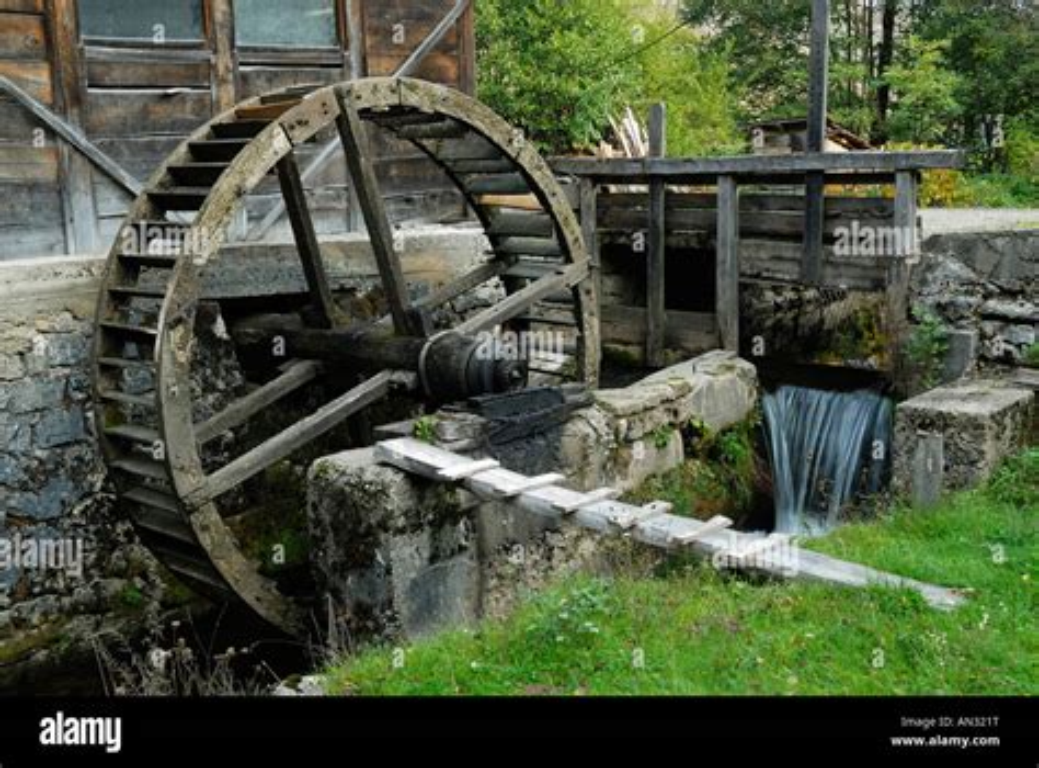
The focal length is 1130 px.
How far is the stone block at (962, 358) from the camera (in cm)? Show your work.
Endpoints: (963, 328), (957, 380)
Actual size ≈ 32.2 cm
Size in pixels = √((963 - 957)² + (380 - 328)²) = 52 px
Depth = focal length · actual size / size in pixels = 1130 · 32.2 / 52 = 699.7 cm
